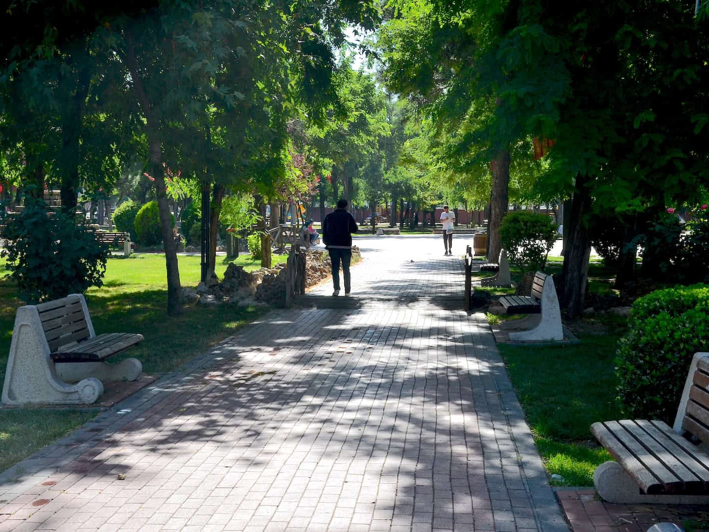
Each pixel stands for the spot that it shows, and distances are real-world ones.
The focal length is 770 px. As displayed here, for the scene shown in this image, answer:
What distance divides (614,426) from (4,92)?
11.4 m

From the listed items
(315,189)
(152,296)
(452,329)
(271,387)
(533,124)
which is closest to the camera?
(271,387)

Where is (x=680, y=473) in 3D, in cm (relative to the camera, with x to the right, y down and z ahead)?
(168, 107, 398)

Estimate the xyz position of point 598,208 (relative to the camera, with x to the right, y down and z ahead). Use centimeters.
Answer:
(363, -86, 1151)

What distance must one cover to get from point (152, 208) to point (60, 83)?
2206cm

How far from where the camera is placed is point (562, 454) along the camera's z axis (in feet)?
19.2

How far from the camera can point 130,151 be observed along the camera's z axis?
53.9 ft

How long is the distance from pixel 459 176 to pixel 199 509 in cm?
2413

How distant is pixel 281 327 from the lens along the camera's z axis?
1256 centimetres

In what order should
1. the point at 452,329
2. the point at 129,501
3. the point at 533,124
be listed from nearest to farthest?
the point at 129,501
the point at 533,124
the point at 452,329

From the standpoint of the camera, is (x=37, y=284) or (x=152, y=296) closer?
(x=37, y=284)

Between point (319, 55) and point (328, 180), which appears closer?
point (319, 55)

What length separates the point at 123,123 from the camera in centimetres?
1564

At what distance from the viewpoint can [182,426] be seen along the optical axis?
22.0 ft

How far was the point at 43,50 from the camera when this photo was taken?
436 inches

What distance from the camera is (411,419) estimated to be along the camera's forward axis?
22.6 feet

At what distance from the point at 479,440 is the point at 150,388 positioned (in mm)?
3695

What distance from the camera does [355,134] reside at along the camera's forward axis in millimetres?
37625

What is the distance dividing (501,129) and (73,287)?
640cm

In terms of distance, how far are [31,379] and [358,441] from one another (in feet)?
11.1

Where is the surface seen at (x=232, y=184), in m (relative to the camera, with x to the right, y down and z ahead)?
(-2.59, -1.72, 16.38)

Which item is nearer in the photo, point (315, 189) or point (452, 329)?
point (452, 329)

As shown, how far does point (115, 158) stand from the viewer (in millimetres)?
17949
